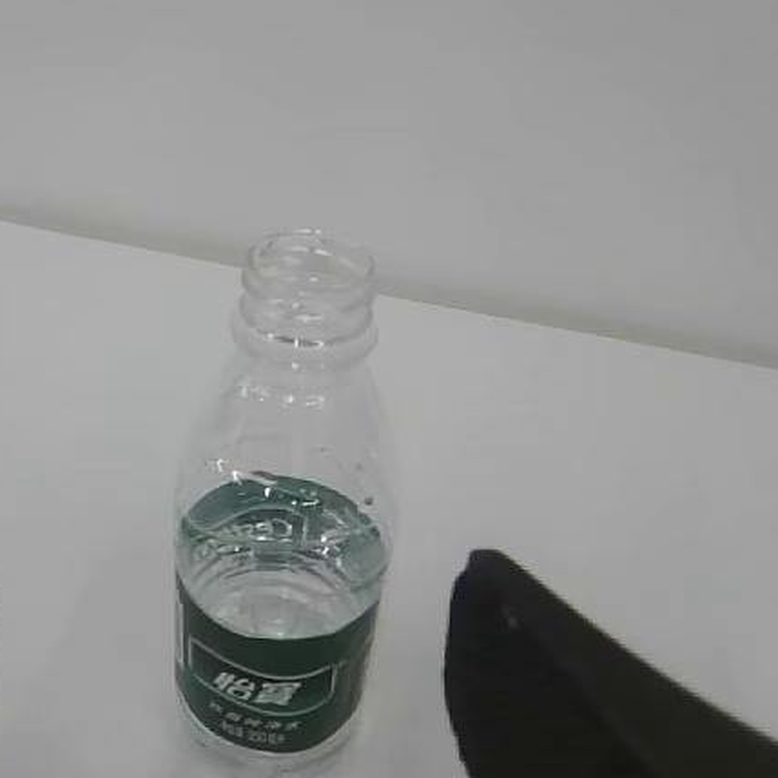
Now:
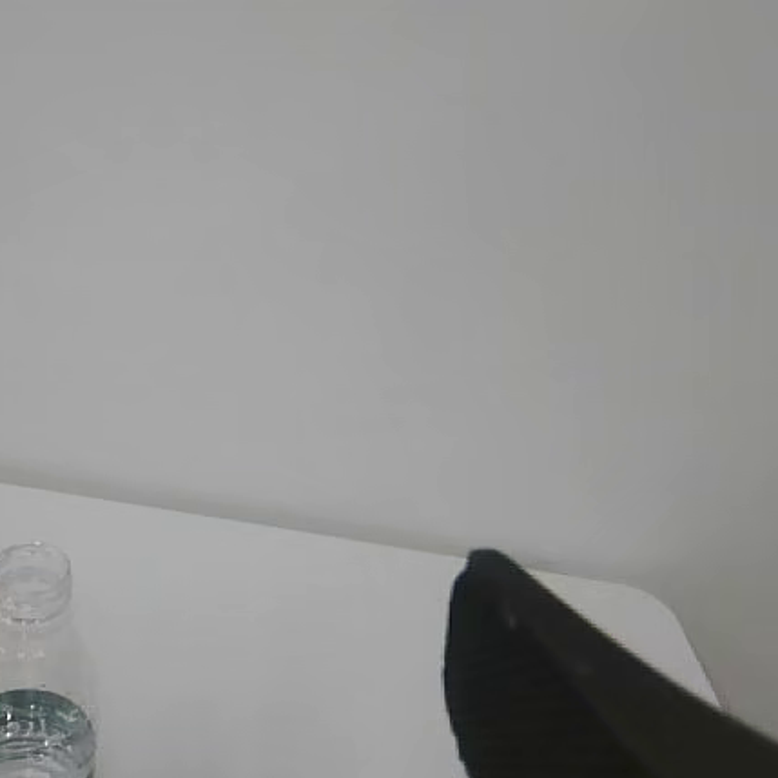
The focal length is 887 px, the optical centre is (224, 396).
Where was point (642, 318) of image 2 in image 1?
out of view
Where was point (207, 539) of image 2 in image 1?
[509, 343]
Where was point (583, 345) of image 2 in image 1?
out of view
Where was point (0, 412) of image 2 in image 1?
[250, 174]
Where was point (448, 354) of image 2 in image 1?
out of view
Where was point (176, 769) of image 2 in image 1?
hidden
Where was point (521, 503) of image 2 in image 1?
out of view
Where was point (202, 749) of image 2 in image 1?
hidden
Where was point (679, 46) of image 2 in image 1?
out of view
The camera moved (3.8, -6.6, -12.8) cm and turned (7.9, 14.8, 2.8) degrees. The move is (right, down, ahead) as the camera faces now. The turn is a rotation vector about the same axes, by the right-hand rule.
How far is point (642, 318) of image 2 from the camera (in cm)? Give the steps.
Match in image 1: out of view, so can't triangulate
Estimated depth ≈ 55.9 cm
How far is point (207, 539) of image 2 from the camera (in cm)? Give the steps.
Match in image 1: (509, 343)
Lens distortion: small
With the camera's turn undone = (509, 343) rotated by (-7.9, -14.8, -2.8) degrees = (271, 458)
Disparity in y = 458 - 539 = -81 px
Pixels from centre = 458 - 396 = 62 px
Depth = (focal length × move down - pixels from centre × move ahead) / disparity = (887 × (-6.6) - 62 × (-12.8)) / (-81) = (-5854.2 - (-793.6)) / (-81) = -5060.6 / (-81) = 62.5 cm
